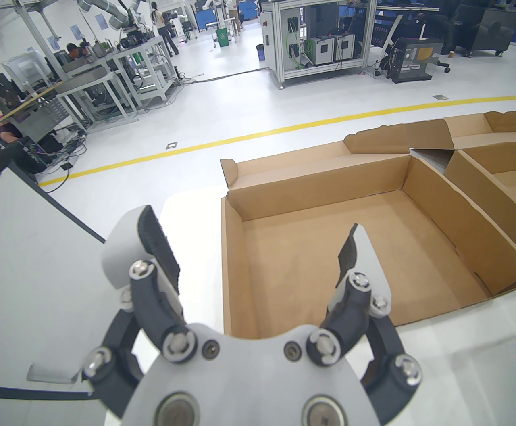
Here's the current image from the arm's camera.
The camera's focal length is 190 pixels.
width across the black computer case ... 47.6 cm
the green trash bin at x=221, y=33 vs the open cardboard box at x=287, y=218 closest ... The open cardboard box
